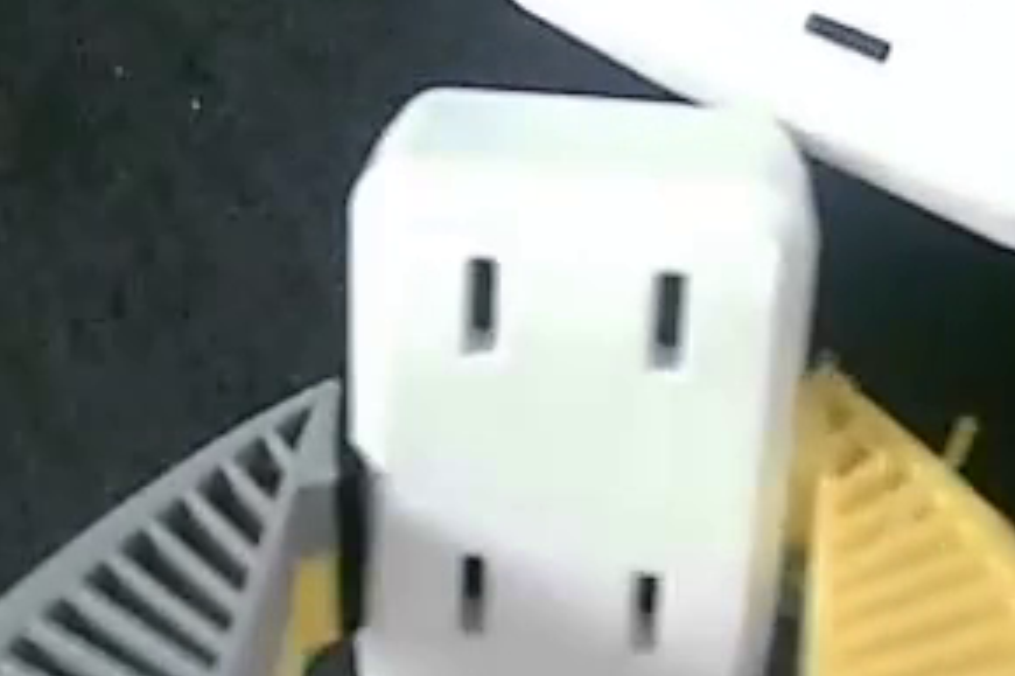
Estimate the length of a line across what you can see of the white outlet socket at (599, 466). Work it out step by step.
Actual span ≈ 3.2 cm
Opposite edges: (346, 447), (789, 481)
Span in the image = √((789 - 346)² + (481 - 447)²) = 444 px
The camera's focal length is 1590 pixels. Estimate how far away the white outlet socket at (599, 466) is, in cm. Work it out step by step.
Depth = focal length · actual span / span in the image = 1590 · 3.2 / 444 = 11.5 cm
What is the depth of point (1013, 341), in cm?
13.5
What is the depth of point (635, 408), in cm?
11.1
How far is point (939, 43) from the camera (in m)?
0.115
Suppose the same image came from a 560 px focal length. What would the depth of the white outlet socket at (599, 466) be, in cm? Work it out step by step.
Depth = focal length · actual span / span in the image = 560 · 3.2 / 444 = 4.0 cm
